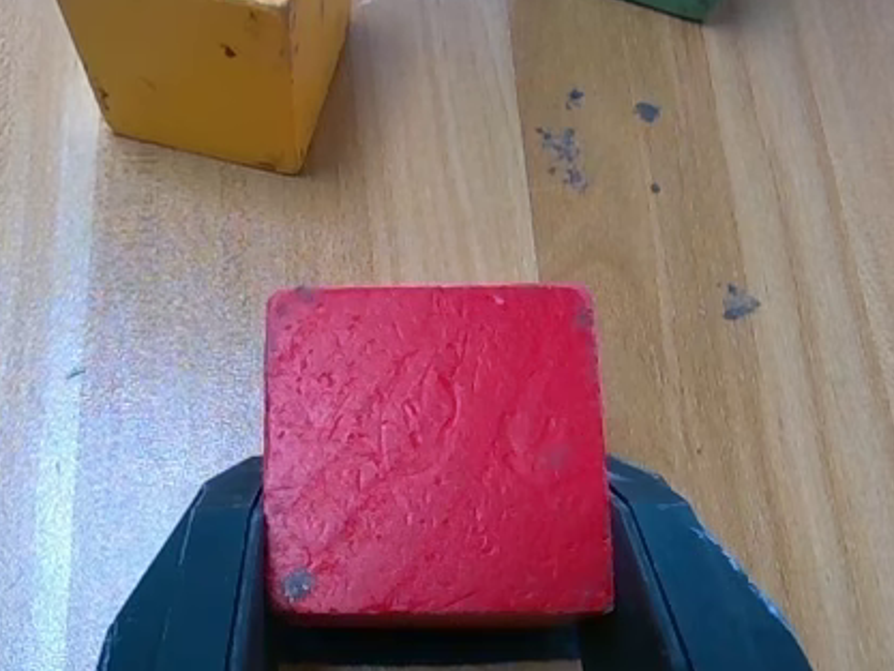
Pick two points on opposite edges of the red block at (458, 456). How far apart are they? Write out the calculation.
Physical size ≈ 4.2 cm
Opposite edges: (264, 459), (605, 454)
Size in pixels = sqrt((605 - 264)^2 + (459 - 454)^2) = 341 px
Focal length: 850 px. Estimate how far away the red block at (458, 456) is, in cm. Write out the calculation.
Depth = focal length * physical size / size in pixels = 850 * 4.2 / 341 = 10.5 cm
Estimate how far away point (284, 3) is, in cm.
12.6
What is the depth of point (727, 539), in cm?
13.9
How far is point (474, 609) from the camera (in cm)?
9.9
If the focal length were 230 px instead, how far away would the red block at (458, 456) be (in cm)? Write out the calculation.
Depth = focal length * physical size / size in pixels = 230 * 4.2 / 341 = 2.8 cm
